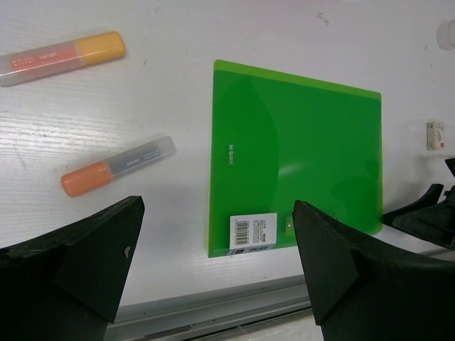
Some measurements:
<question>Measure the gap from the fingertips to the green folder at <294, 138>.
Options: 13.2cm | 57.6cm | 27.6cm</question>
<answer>27.6cm</answer>
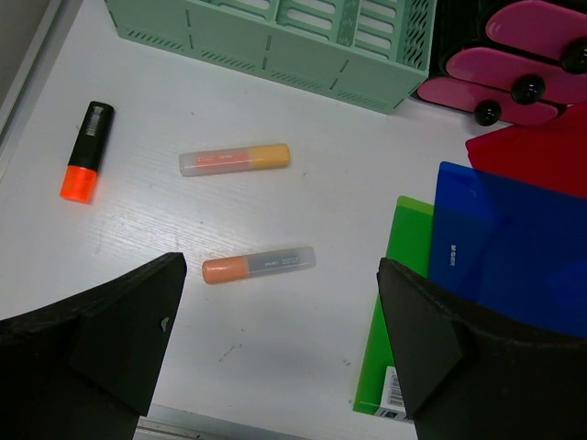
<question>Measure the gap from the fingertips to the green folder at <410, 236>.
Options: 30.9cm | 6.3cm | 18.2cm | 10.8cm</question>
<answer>30.9cm</answer>
